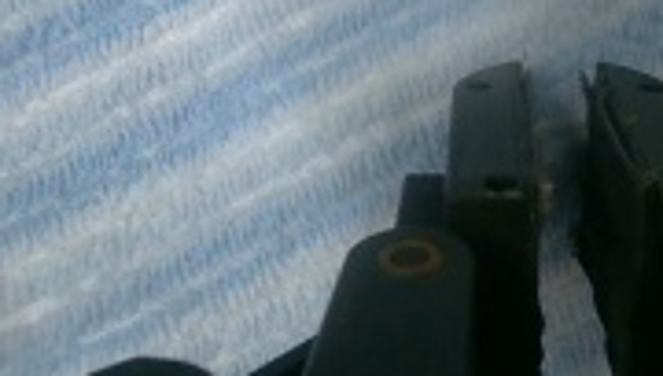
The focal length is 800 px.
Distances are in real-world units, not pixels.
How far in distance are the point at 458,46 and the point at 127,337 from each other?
0.066m

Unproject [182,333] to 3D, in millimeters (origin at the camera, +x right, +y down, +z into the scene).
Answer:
(-21, 21, 129)

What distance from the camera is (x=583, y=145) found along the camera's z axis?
0.316 feet

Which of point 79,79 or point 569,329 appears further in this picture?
point 79,79

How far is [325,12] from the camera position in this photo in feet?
0.395

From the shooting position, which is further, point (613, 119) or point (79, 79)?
point (79, 79)

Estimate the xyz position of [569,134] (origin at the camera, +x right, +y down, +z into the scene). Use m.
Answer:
(0.030, -0.007, 0.097)

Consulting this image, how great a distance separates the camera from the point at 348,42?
0.395 ft

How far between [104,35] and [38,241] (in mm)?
33

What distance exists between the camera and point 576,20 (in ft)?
0.332

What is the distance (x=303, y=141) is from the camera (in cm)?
12.3

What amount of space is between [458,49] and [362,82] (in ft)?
0.055

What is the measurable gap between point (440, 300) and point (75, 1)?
0.084 metres

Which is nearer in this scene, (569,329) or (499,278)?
(499,278)

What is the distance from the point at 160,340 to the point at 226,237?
1.8 cm

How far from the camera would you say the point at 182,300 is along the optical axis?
0.129 m

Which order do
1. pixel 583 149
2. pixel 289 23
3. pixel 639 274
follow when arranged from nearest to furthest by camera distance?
pixel 639 274 < pixel 583 149 < pixel 289 23

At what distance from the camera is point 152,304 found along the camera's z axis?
5.10 inches

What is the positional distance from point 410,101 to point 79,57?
0.050m

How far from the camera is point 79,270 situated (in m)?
0.131

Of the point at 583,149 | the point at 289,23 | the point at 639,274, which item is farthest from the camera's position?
the point at 289,23

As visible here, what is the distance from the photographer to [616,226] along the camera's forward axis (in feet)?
0.266

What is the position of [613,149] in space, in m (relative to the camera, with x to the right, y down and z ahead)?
(0.030, -0.004, 0.082)
